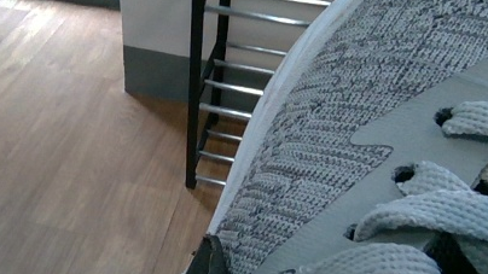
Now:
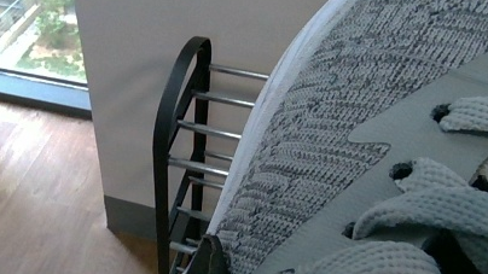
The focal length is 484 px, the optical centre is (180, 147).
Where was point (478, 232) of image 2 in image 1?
on the gripper
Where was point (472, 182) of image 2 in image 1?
on the gripper
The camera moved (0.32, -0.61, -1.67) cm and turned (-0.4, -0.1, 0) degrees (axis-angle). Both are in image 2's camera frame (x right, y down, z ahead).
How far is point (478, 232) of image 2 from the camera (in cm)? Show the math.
Same point in image 1: it moves with the camera, so can't triangulate
Depth ≈ 6.9 cm
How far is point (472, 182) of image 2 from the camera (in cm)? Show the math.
Same point in image 1: it moves with the camera, so can't triangulate
Depth ≈ 7.5 cm
